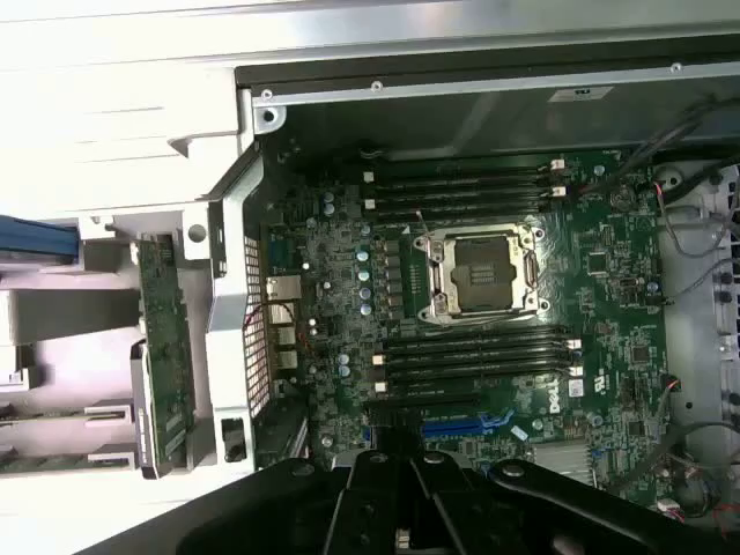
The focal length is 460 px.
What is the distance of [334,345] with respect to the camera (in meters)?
0.35

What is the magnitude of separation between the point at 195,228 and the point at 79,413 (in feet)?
0.77

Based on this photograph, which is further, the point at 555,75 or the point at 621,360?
the point at 621,360

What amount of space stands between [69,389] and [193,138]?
26.7cm

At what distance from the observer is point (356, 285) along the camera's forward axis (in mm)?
354

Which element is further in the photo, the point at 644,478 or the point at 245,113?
the point at 644,478

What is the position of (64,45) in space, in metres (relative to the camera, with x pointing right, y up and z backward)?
(-0.134, 0.105, -0.199)

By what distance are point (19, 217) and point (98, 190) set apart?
0.204 ft

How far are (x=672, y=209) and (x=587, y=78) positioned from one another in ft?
0.73

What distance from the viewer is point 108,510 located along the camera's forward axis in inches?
14.48

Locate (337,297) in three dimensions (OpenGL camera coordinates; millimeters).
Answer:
(-25, -11, -354)

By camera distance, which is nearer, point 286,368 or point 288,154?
point 288,154

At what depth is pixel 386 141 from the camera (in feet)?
1.04

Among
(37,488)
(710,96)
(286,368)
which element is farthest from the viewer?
(37,488)

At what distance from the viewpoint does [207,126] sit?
0.20m

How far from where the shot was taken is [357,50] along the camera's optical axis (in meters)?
0.20

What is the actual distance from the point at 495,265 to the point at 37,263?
32.5cm

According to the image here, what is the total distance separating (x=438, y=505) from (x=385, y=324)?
0.27 meters

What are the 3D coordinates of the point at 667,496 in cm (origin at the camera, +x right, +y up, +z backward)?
(23.8, -17.0, -35.8)

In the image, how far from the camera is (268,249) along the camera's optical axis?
34.0 cm

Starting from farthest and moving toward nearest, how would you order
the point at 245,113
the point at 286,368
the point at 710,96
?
1. the point at 286,368
2. the point at 710,96
3. the point at 245,113

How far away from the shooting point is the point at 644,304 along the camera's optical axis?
0.36 m

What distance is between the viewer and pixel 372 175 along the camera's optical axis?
1.115 feet
